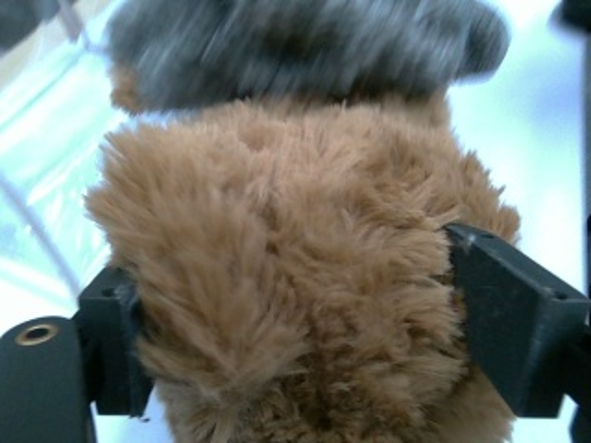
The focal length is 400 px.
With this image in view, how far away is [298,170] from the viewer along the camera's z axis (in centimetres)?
10.5

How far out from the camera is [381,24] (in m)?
0.147

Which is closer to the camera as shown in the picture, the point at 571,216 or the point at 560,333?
the point at 560,333

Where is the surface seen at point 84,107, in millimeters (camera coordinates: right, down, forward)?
(-195, -105, 355)

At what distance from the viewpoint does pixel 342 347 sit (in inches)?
3.44

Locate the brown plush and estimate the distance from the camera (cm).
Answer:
(281,277), 8.7 cm

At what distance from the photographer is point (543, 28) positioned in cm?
39.8

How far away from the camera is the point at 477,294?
0.092 meters

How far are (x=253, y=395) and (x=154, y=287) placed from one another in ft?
0.103

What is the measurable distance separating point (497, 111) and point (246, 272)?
319 millimetres

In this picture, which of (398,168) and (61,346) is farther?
(398,168)

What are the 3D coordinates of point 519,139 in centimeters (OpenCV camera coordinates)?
(17.2, -6.3, 31.5)

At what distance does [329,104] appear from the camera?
0.501 ft

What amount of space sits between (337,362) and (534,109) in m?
0.331

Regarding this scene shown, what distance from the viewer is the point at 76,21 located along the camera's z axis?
0.378 metres

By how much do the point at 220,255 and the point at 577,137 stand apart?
1.082ft

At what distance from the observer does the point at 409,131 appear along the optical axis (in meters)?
0.132

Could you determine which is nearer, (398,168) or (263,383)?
(263,383)
